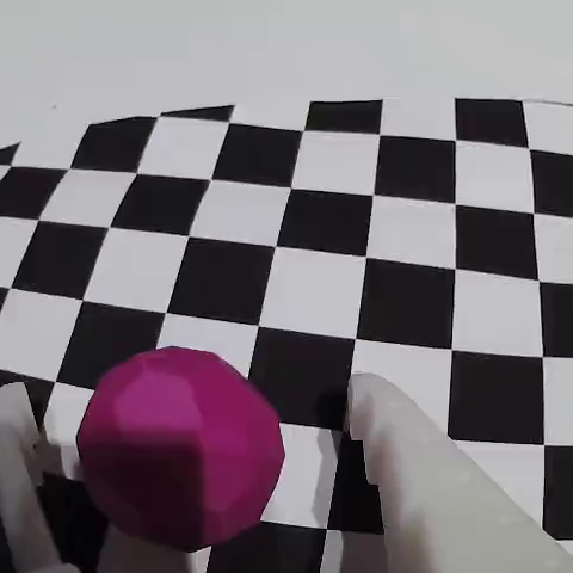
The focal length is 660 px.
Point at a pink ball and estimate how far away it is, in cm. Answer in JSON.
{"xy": [182, 450], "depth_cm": 8.9}
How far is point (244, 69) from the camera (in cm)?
18.3
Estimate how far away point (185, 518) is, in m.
0.090
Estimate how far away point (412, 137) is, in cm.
16.3
